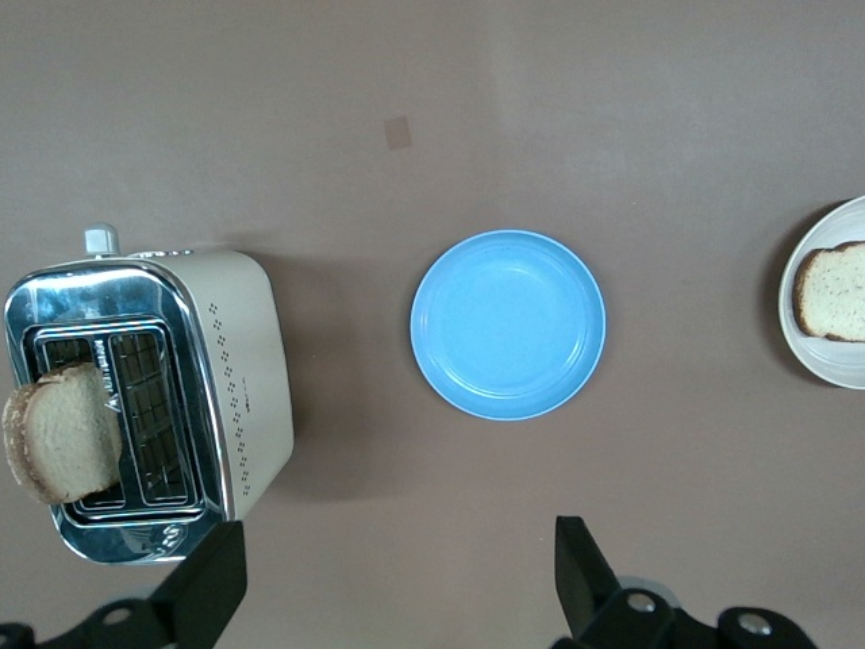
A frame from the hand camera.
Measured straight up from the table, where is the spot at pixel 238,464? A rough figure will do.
About 155 millimeters
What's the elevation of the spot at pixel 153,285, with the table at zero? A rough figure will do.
About 183 millimeters
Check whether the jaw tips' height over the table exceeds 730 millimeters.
No
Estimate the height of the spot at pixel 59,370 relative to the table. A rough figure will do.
About 183 millimeters
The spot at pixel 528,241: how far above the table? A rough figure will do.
About 17 millimeters
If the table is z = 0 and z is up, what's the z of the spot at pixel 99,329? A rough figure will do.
About 182 millimeters
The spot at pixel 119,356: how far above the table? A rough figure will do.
About 173 millimeters
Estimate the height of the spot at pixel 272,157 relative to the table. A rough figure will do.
About 0 millimeters
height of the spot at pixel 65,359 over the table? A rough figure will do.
About 165 millimeters
